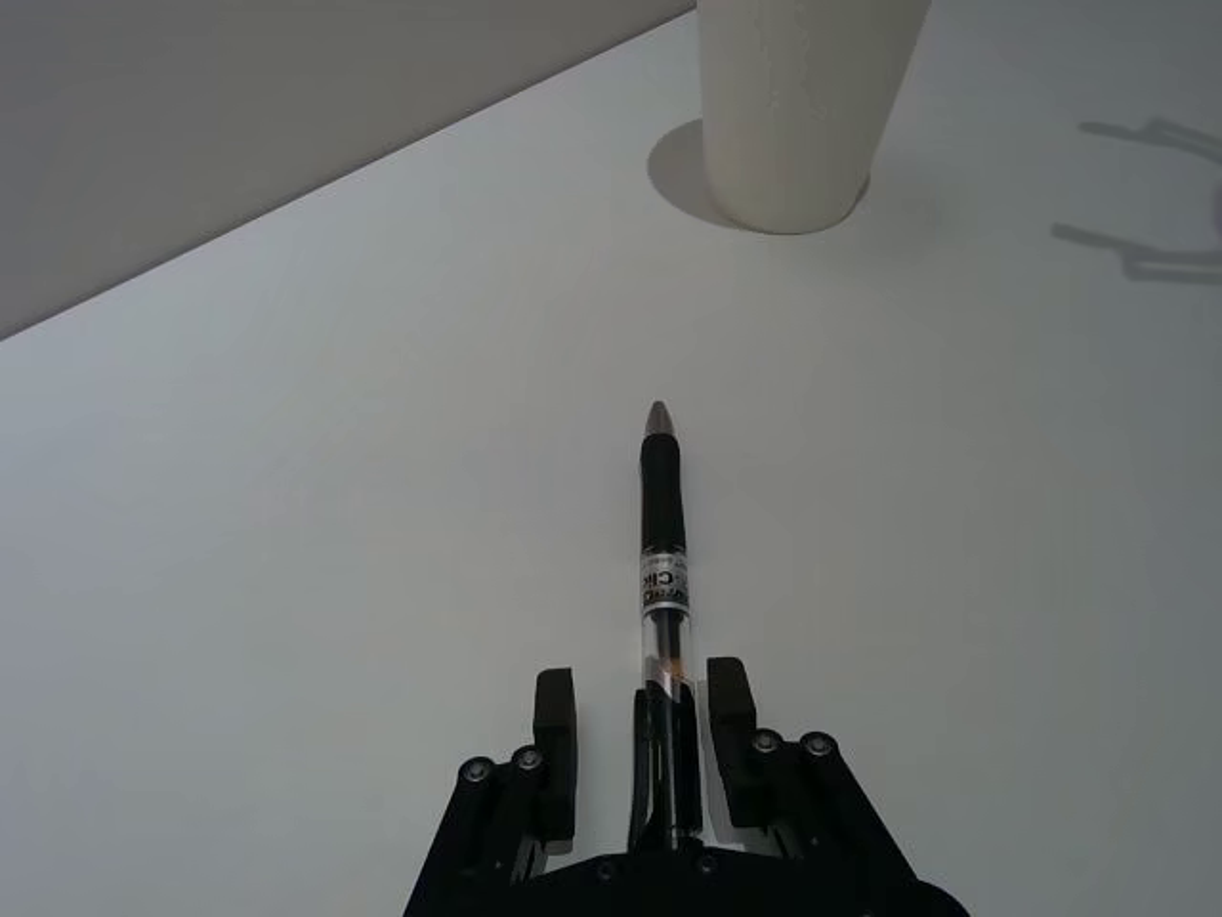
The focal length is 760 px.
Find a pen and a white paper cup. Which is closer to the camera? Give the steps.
Pen: at (669, 740), depth ≈ 17.1 cm
White paper cup: at (799, 75), depth ≈ 23.8 cm
Comparison: 17.1 < 23.8
Closer: pen
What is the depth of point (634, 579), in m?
0.201
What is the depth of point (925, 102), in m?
0.356
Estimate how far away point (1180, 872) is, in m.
0.158
